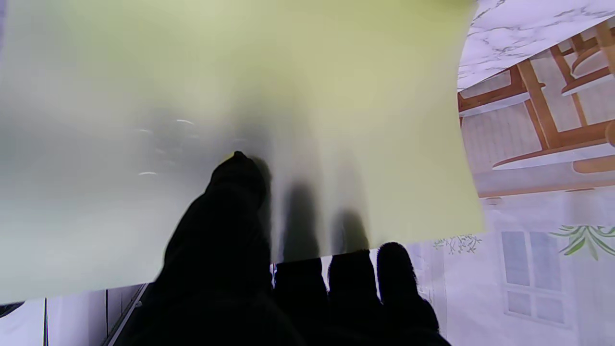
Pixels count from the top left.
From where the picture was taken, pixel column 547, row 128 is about 444 millimetres away.
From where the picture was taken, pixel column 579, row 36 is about 382 millimetres away.
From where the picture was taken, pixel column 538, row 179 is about 457 millimetres away.
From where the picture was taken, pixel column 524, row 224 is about 470 millimetres away.
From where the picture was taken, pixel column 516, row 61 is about 360 millimetres away.
